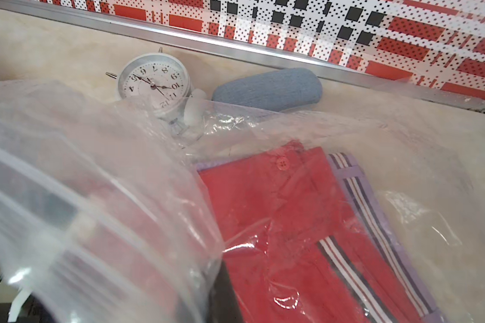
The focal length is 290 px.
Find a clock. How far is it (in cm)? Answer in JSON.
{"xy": [153, 77], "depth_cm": 42.2}
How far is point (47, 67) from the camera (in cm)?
50.3
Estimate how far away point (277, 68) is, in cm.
51.2
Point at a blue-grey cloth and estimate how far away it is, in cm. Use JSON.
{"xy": [279, 90], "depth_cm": 45.7}
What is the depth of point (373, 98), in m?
0.473
